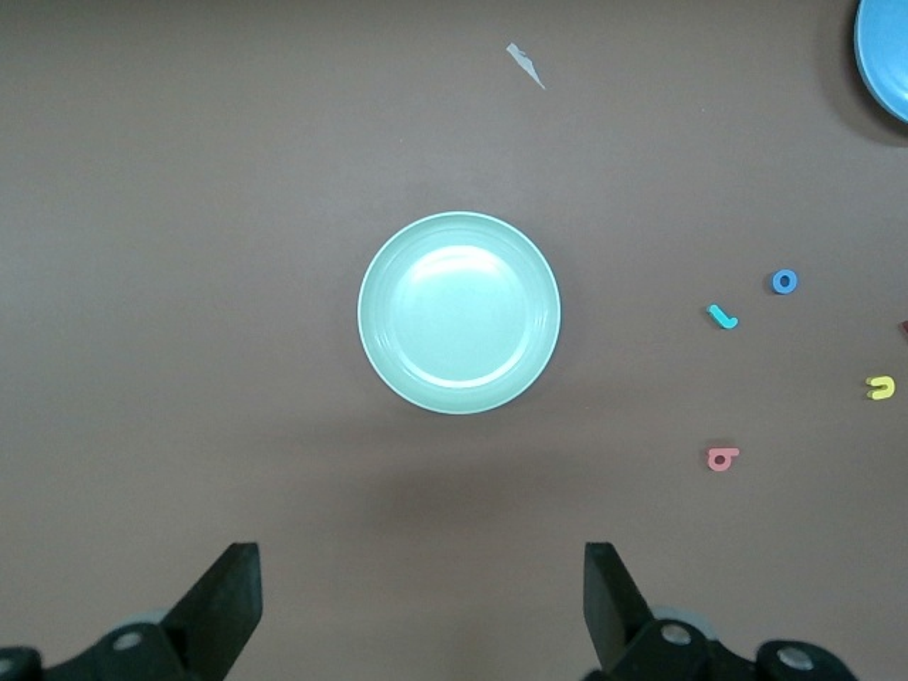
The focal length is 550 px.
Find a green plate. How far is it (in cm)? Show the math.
Position in the image: (458, 294)
Edge pixels: (388, 241), (530, 384)
Apparent size = sqrt((530 - 388)^2 + (384 - 241)^2) = 202 px
Actual size ≈ 19.7 cm
Depth = focal length * actual size / apparent size = 550 * 19.7 / 202 = 53.6 cm
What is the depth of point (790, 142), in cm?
54.4
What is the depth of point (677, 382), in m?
0.57
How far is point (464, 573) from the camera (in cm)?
59.0
